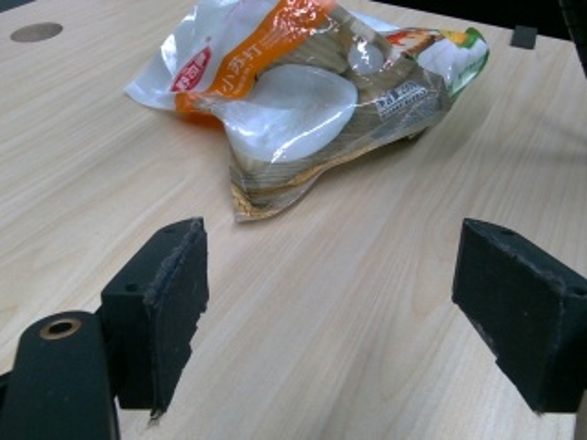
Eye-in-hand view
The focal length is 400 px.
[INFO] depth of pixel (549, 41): 15 in
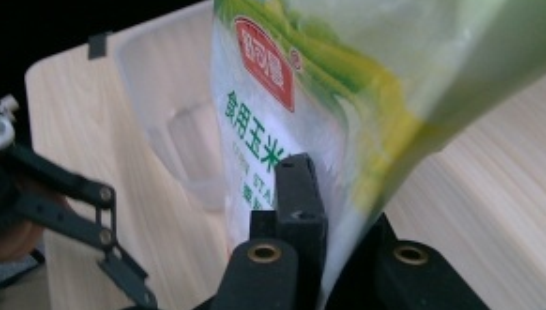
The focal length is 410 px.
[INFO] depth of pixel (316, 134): 4 in
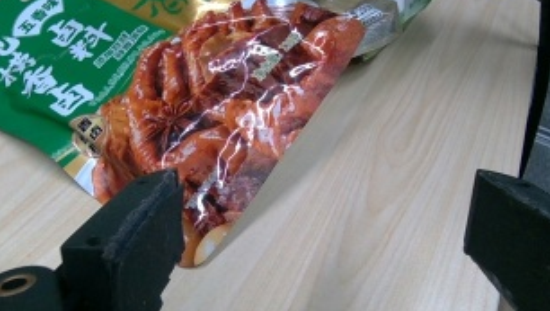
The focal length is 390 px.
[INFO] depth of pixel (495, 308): 7 in
